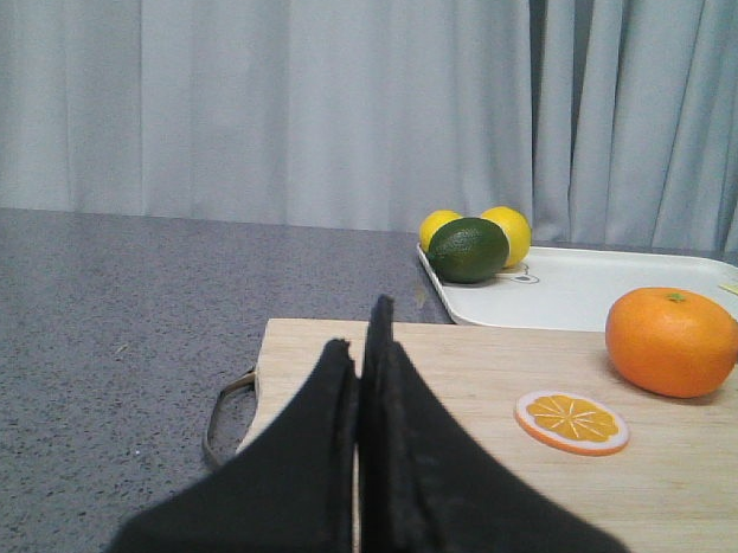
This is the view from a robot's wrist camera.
Any idea how far pixel (661,114) is from pixel (145,17), in mm?
663
Estimate the distance that separates pixel (254,468) and pixel (639,52). [mm]
827
Work out how far pixel (414,312) is from the camera's viewpoint. [mm]
501
